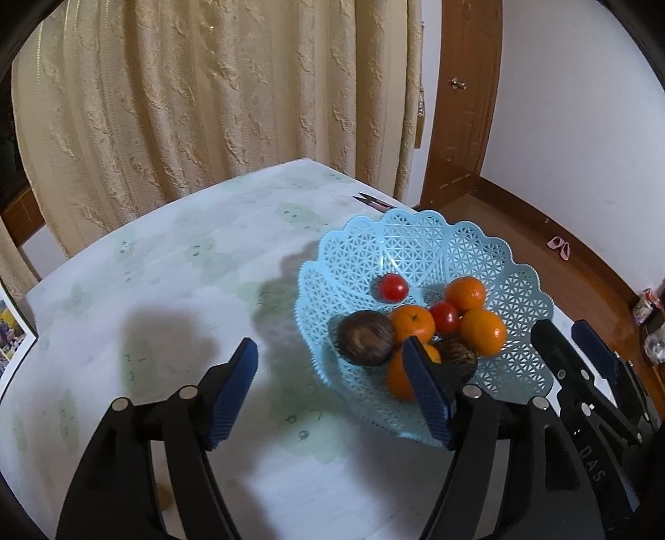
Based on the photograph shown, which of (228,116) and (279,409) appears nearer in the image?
(279,409)

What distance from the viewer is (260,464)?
0.133 metres

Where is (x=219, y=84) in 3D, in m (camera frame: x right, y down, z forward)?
(-0.239, -0.409, 0.400)

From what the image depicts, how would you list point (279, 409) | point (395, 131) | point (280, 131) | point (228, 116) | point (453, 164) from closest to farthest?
point (279, 409)
point (228, 116)
point (280, 131)
point (395, 131)
point (453, 164)

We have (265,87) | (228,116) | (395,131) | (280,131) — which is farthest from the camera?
(395,131)

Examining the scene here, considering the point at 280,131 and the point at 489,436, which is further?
the point at 280,131

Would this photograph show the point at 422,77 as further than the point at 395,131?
Yes

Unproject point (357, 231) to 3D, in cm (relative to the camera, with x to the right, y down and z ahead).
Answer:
(2.5, -3.9, 23.1)

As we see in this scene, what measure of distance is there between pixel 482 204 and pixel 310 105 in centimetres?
193.1

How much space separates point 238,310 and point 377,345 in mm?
135

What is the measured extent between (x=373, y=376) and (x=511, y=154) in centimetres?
233.3

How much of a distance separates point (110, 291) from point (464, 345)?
1.288 ft

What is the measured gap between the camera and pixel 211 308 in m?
0.229

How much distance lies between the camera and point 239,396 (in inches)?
3.32

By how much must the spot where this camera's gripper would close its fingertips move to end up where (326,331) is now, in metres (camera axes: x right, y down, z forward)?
(-0.002, 0.006, 0.046)

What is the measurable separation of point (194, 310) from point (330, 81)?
70.8cm

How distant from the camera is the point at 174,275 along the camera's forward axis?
25.9 centimetres

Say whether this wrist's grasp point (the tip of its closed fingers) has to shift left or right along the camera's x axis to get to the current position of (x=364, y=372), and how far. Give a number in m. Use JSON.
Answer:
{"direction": "right", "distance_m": 0.024}

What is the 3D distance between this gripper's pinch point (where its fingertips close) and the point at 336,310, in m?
0.072

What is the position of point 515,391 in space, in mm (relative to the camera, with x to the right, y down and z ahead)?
(131, 83, 132)

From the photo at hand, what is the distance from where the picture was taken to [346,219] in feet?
1.083

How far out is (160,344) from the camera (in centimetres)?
19.6

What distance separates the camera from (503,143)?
1586 millimetres

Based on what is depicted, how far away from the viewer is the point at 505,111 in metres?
1.410

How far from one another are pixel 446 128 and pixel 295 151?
1.090m

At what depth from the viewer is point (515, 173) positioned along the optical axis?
1641 mm

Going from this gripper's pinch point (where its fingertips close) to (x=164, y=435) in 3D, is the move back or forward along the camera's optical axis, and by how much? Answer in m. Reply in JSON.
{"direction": "back", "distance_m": 0.082}
